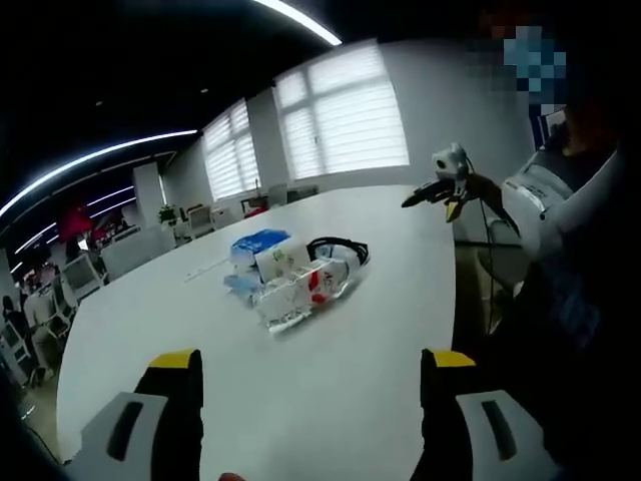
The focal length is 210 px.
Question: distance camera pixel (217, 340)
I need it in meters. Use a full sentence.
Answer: From the viewpoint of this photo, pixel (217, 340) is 0.258 m away.

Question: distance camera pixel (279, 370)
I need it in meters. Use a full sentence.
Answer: From the viewpoint of this photo, pixel (279, 370) is 0.201 m away.

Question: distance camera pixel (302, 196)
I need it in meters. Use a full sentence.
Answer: From the viewpoint of this photo, pixel (302, 196) is 2.623 m away.

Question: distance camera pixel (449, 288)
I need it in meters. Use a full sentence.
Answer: From the viewpoint of this photo, pixel (449, 288) is 0.272 m away.

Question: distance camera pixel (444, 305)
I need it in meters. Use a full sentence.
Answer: From the viewpoint of this photo, pixel (444, 305) is 0.242 m away.

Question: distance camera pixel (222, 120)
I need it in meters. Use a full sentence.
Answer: From the viewpoint of this photo, pixel (222, 120) is 3.435 m away.

